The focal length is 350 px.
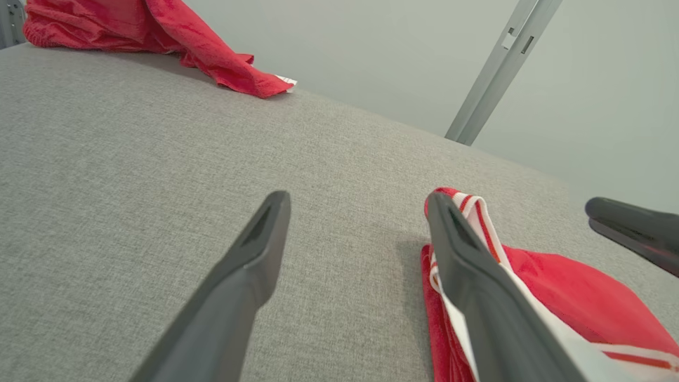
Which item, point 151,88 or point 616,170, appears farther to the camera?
point 616,170

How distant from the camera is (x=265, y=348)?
0.178 m

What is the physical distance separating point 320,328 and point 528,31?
706mm

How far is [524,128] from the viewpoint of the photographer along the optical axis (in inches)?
29.92

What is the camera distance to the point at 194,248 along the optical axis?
20.7 cm

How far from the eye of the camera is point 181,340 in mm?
61

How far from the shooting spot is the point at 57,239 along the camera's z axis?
0.186 metres

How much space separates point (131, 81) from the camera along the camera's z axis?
0.331 meters

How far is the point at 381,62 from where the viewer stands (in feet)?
2.296

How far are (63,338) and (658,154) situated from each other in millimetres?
1075

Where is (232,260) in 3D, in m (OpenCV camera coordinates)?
(-0.025, 0.016, 0.079)

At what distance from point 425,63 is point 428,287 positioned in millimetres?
576

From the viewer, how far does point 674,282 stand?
347 millimetres

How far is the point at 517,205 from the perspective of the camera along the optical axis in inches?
14.23

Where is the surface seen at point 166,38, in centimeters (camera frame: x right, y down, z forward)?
(-18.6, -16.5, 36.4)

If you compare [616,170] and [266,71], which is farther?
[616,170]

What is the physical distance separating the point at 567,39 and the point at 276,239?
78.8 cm

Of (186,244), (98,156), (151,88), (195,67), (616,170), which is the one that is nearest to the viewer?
(186,244)

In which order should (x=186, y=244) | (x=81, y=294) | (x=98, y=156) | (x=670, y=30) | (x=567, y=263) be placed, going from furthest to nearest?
(x=670, y=30) > (x=567, y=263) > (x=98, y=156) > (x=186, y=244) > (x=81, y=294)

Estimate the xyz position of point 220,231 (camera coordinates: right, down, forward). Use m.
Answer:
(-0.077, 0.026, 0.221)

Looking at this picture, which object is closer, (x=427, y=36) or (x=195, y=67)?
(x=195, y=67)

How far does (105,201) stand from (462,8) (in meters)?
0.663

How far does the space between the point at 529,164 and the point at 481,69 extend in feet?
0.907
